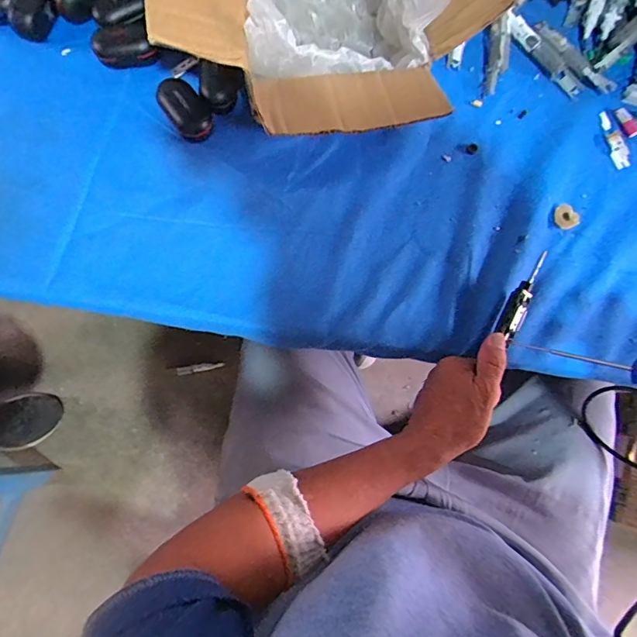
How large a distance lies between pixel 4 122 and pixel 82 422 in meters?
0.722

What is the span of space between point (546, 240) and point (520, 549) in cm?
30.4

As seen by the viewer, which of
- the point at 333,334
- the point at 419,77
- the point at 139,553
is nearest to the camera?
the point at 419,77

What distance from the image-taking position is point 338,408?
20.74 inches

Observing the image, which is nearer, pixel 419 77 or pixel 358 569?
pixel 358 569

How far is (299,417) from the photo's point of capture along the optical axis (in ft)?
1.679

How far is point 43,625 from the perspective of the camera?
2.978ft

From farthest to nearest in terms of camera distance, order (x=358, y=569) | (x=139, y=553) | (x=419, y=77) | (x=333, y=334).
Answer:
(x=139, y=553) > (x=333, y=334) > (x=419, y=77) > (x=358, y=569)

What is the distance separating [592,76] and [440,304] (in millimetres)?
288

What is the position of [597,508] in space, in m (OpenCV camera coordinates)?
(0.305, 0.208, 0.501)

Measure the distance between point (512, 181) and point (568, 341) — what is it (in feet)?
0.548

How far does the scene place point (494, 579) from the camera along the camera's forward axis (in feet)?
1.274

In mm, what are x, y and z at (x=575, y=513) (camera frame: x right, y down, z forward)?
(272, 206, 485)

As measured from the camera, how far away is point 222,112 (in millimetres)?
460

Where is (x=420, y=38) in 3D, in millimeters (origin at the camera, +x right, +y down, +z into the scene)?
(82, -225, 368)

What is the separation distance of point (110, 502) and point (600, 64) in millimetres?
1108

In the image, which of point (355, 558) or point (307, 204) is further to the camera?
point (307, 204)

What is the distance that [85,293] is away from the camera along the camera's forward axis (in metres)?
0.439

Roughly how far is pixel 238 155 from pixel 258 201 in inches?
2.08

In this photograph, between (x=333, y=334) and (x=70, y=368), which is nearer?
(x=333, y=334)

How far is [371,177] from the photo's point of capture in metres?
0.458

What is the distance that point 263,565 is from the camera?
0.311m

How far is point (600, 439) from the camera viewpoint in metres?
0.533
